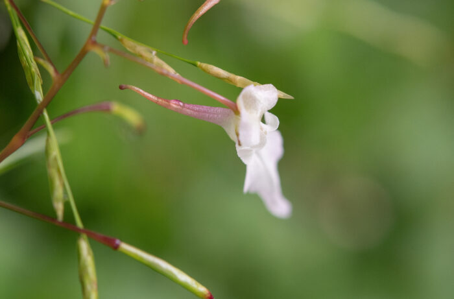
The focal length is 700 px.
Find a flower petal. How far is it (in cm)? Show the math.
Pixel: (268, 176)
Edge pixels: (268, 133), (274, 215)
Span in the image = sqrt((274 - 268)^2 + (215 - 133)^2) = 82 px
Physical span: about 1.0 cm
Distance = focal length * physical span / span in the image = 700 * 1.0 / 82 = 8.5 cm
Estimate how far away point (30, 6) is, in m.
0.117
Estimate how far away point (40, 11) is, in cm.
11.6
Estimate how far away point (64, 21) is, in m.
0.119
